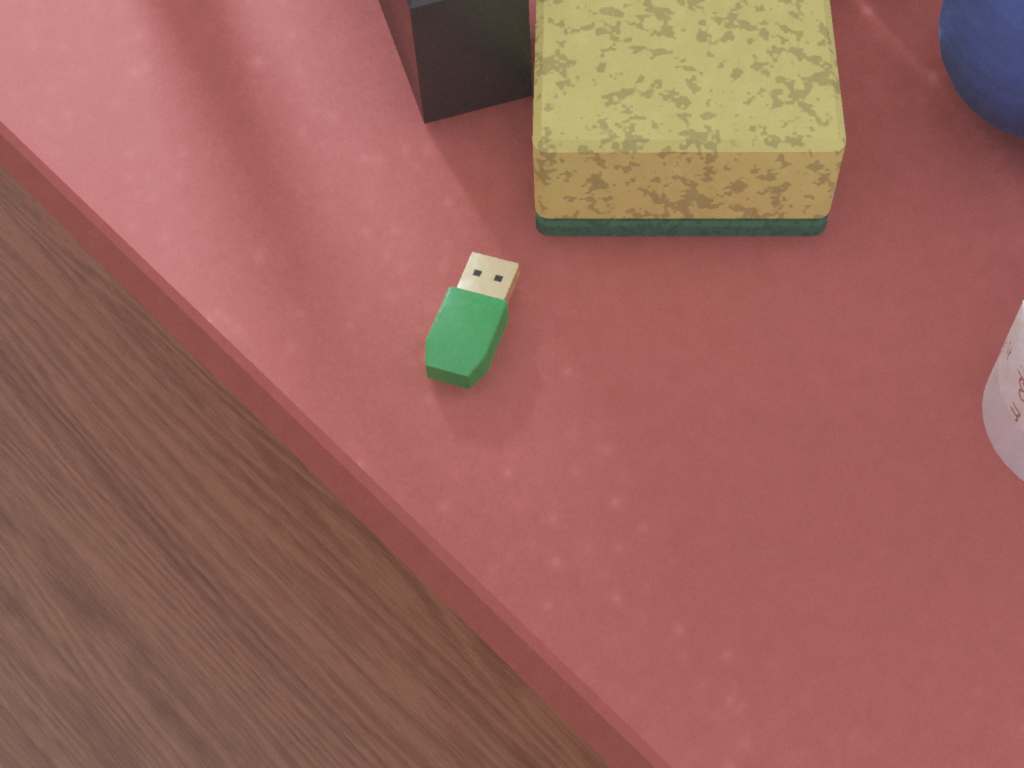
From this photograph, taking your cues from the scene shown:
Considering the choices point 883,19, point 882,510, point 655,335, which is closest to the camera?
point 882,510

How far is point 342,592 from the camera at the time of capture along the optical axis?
0.998 m

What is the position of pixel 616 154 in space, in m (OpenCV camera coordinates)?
(0.024, -0.052, 0.333)

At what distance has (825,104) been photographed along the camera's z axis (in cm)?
33.5

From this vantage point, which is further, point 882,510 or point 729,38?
point 729,38

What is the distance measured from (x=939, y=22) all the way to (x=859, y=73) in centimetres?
3.1

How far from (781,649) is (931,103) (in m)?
0.157

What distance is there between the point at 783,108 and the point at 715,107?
15mm

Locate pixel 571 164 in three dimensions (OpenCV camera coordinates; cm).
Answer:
(1.4, -5.0, 33.6)

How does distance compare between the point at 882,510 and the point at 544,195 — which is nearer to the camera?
the point at 882,510

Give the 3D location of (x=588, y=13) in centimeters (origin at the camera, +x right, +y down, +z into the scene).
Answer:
(1.8, -8.9, 35.2)

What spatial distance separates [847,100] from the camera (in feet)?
1.247

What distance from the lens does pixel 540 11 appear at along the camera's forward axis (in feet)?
1.163

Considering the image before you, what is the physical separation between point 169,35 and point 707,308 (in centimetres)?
16.9

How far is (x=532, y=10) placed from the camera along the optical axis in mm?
401

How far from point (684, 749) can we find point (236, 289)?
153 mm

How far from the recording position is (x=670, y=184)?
34.1 cm

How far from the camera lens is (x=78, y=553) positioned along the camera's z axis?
1.020 meters

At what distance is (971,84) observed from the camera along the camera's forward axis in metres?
0.348

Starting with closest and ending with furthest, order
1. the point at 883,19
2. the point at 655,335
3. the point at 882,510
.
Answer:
1. the point at 882,510
2. the point at 655,335
3. the point at 883,19

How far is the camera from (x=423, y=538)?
1.052 ft

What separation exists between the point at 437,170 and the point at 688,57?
0.071 metres
